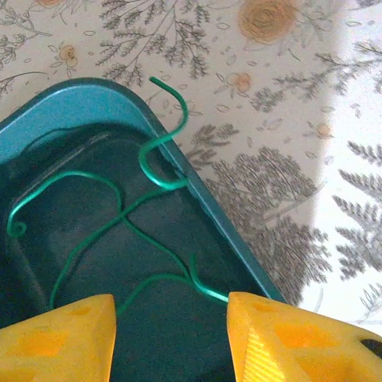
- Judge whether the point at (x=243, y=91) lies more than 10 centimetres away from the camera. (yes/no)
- Yes
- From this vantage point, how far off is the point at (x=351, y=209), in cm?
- 21.1 centimetres, roughly.
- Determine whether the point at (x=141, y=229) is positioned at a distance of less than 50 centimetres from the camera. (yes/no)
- Yes
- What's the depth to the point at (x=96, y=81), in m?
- Depth: 0.168 metres.
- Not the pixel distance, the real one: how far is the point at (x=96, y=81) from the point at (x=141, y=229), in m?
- About 0.105 metres, straight-line.
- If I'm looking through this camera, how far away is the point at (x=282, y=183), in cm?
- 21.8 centimetres from the camera.
